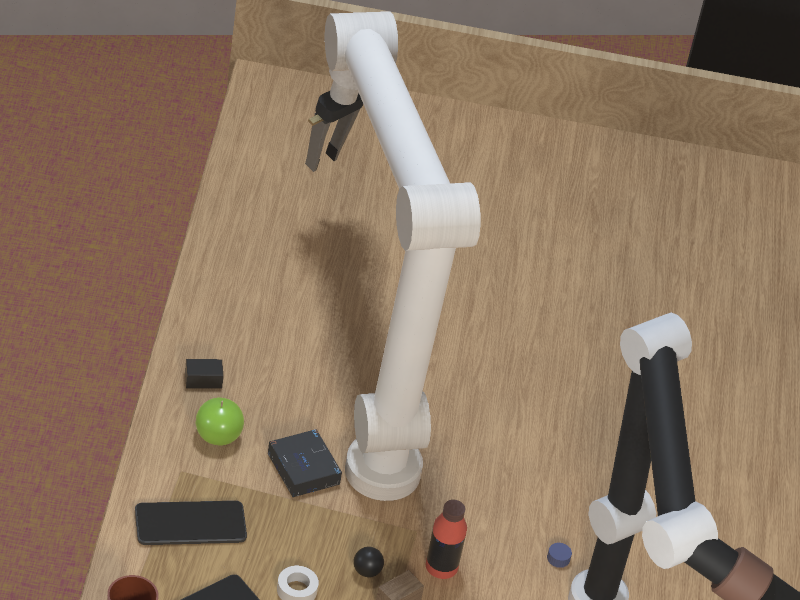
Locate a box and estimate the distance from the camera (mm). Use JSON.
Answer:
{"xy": [304, 463], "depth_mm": 3704}

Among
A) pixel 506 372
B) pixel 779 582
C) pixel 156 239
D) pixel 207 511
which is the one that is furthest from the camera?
pixel 156 239

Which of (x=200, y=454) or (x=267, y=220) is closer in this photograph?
(x=200, y=454)

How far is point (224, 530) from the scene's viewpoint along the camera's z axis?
361.9 cm

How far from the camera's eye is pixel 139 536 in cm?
359.1

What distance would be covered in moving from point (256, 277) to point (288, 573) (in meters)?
0.609

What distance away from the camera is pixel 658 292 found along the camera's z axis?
4.103 m

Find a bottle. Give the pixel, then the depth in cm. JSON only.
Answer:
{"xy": [447, 541], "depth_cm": 356.5}

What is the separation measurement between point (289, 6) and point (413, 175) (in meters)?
0.972

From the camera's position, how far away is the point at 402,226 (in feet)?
11.031

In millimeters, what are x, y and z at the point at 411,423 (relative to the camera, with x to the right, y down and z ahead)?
(16, 174, 3635)

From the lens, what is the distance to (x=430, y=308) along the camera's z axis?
3450 mm

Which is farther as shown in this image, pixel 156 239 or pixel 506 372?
pixel 156 239

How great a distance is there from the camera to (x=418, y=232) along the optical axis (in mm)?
3319

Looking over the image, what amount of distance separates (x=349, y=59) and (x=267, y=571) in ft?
2.460

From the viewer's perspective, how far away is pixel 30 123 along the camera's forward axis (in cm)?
559.8

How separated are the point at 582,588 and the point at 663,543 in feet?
1.699

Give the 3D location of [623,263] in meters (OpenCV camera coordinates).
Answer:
(0.358, -0.059, 4.142)

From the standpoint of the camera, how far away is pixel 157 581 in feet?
11.643
